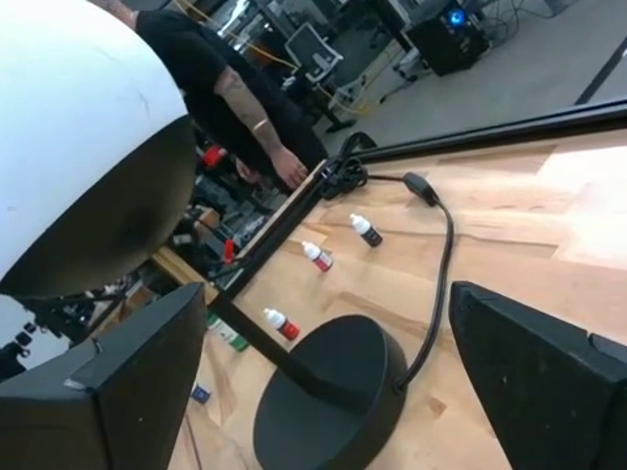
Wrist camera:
1. How far off is pixel x=384, y=327 from whoever took this picture, in mm?
roughly 400 millimeters
2. How far off is pixel x=342, y=449 from whoever took this picture, in mm?
roughly 296 millimeters
3. How far off is pixel x=132, y=214 from whoever took this picture, in mm?
roughly 250 millimeters
4. How far off is pixel x=359, y=111 from whoever took this picture, in mm?
roughly 4907 millimeters
5. How far off is pixel x=578, y=192 from whoever took this picture, in mm?
roughly 345 millimeters
6. How far off is pixel x=609, y=276 from whoever took this picture, in mm?
roughly 273 millimeters
7. What's the range from the camera to pixel x=331, y=132, in mm?
roughly 4932 millimeters
